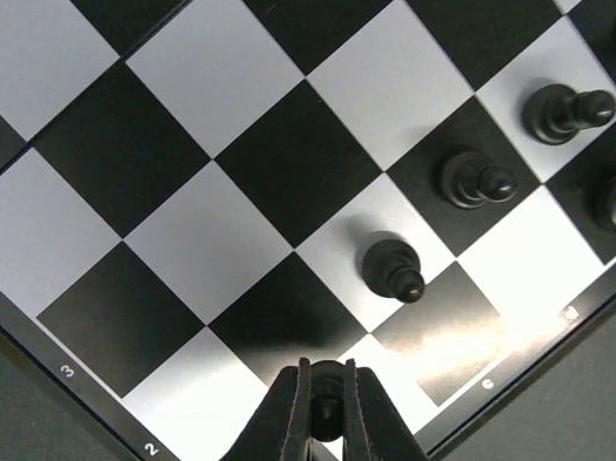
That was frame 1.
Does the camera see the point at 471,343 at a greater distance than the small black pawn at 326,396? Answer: yep
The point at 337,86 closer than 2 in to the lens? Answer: nope
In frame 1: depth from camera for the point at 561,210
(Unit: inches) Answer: 4.9
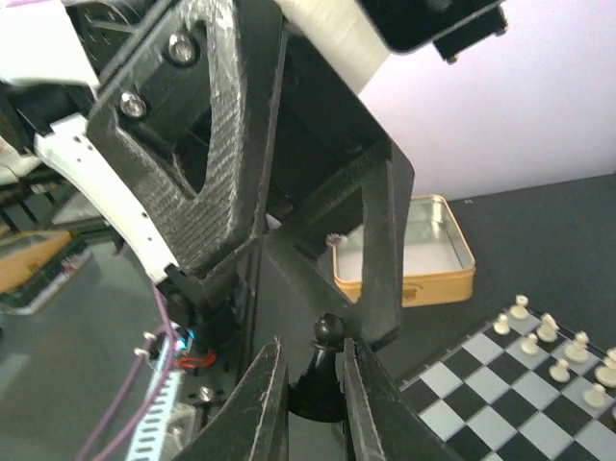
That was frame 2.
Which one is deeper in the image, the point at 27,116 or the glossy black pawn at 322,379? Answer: point at 27,116
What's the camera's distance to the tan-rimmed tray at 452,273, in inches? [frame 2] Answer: 18.6
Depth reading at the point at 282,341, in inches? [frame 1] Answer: 5.0
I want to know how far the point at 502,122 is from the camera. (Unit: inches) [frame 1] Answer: 4.7
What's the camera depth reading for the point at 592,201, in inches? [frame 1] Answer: 4.9
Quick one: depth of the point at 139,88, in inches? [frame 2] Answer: 4.0
